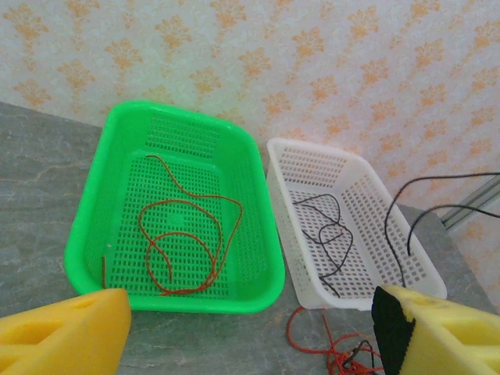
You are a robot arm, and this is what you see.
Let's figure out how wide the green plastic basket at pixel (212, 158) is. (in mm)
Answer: 267 mm
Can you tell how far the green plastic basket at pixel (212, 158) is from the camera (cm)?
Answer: 63.2 cm
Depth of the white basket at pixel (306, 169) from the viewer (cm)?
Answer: 68.2 cm
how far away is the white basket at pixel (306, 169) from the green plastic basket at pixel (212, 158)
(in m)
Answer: 0.209 m
